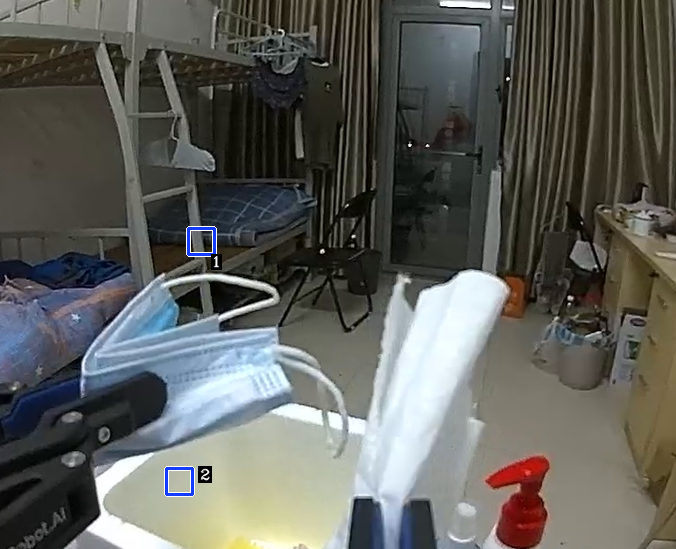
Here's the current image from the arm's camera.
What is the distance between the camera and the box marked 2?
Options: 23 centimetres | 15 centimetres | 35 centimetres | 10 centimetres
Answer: 35 centimetres
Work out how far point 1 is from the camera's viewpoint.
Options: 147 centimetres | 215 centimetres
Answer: 215 centimetres
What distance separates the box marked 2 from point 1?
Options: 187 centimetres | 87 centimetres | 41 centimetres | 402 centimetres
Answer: 187 centimetres
